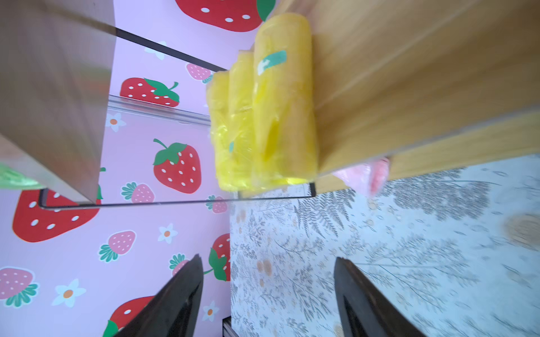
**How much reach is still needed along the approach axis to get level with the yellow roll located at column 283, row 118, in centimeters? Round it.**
8

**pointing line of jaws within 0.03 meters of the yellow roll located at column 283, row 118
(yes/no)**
No.

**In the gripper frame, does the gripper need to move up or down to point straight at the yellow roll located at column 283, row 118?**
up

